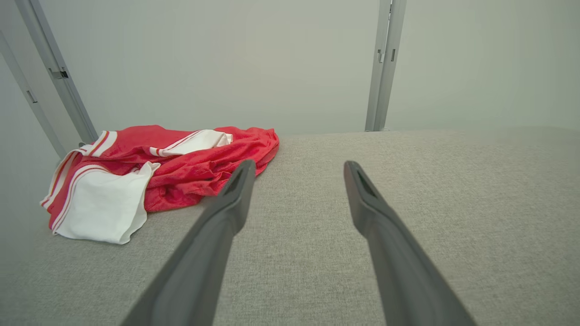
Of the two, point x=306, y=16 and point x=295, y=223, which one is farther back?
point x=306, y=16

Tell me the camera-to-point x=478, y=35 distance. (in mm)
635 millimetres

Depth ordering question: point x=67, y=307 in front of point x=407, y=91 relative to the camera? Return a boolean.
true

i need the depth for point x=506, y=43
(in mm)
642 millimetres

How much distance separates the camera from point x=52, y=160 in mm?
626 millimetres

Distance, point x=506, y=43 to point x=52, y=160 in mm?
1420 millimetres

